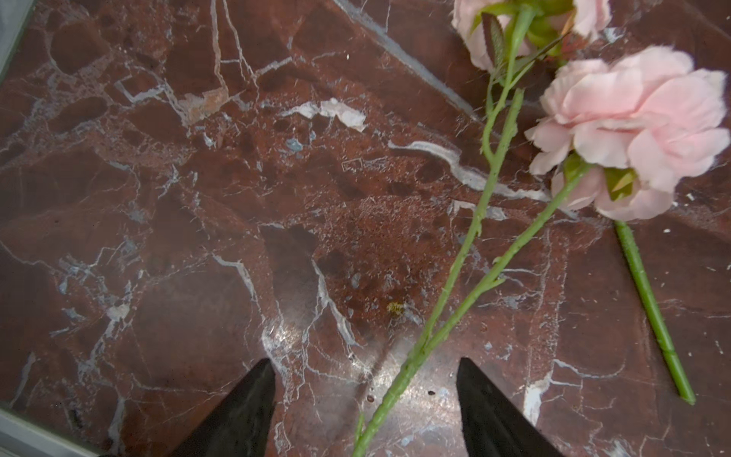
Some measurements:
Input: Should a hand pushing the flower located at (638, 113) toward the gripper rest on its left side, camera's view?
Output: no
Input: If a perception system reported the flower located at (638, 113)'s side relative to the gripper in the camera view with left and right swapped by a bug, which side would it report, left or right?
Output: left
